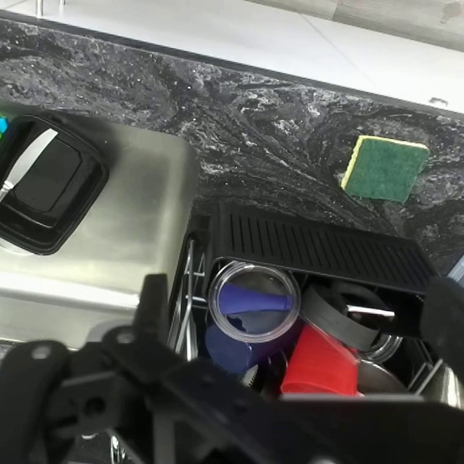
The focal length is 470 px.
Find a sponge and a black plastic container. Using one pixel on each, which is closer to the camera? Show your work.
Sponge: pixel (385, 169), depth ≈ 56.9 cm
Black plastic container: pixel (57, 183), depth ≈ 73.5 cm
Compare the depths: 56.9 < 73.5
Closer: sponge
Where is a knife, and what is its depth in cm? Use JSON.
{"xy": [15, 177], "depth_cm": 71.6}
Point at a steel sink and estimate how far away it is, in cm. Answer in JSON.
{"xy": [141, 206], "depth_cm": 76.6}
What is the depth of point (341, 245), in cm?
54.8
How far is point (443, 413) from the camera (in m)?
0.093
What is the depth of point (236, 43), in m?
0.546
